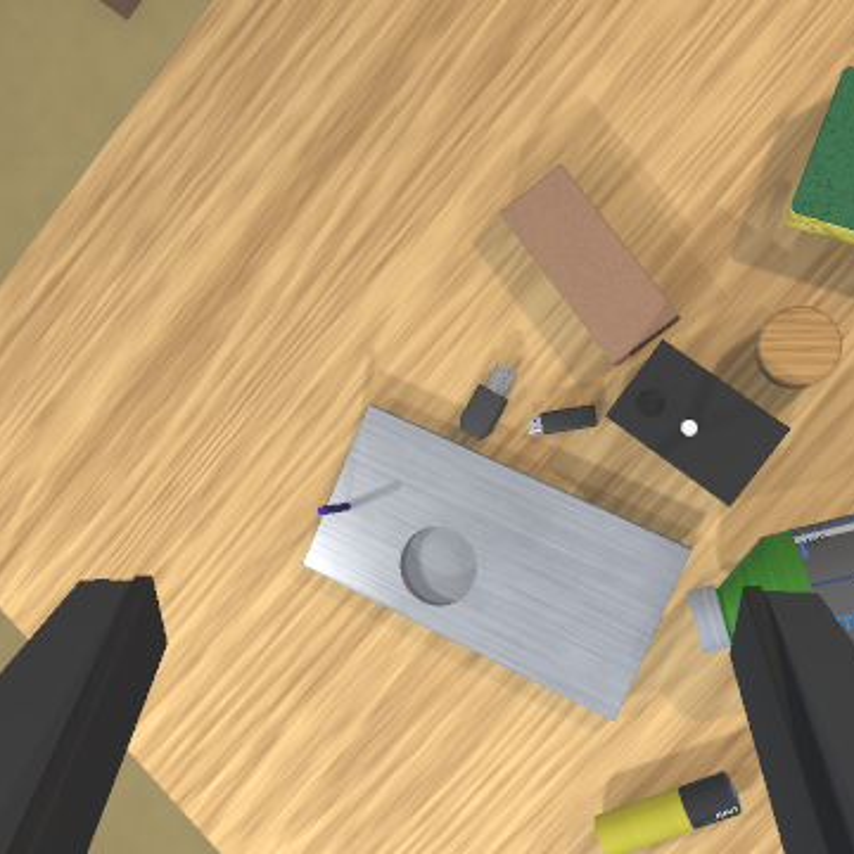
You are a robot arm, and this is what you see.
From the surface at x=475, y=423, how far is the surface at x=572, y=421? 5 centimetres
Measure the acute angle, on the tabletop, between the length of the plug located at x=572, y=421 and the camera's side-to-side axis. 9°
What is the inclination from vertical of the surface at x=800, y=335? 90°
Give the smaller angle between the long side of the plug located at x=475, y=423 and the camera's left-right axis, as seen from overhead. 60°
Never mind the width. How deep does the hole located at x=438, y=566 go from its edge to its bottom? 1 centimetre
